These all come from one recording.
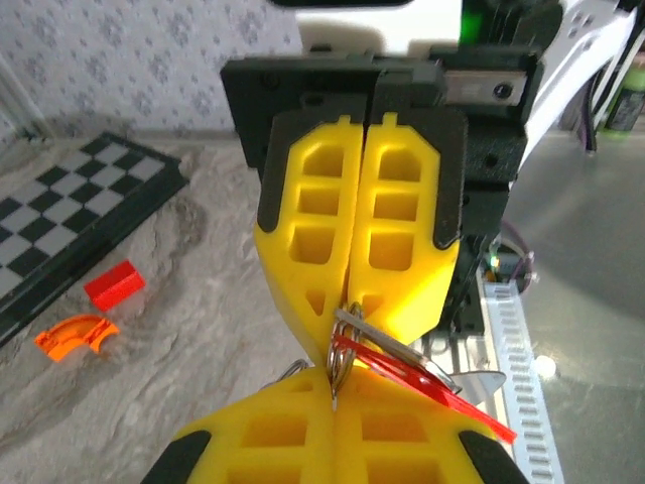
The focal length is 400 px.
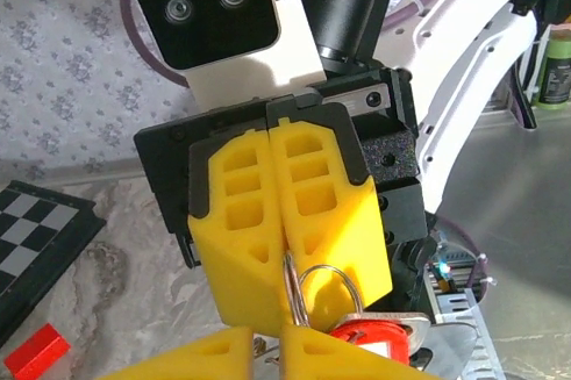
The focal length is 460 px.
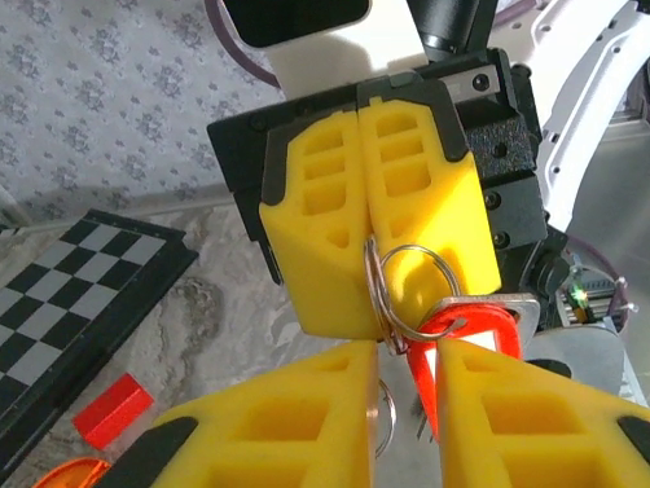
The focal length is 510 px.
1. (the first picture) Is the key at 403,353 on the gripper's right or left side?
right
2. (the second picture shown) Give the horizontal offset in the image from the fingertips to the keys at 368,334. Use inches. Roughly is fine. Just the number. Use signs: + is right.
+1
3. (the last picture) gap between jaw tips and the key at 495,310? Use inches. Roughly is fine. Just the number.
1
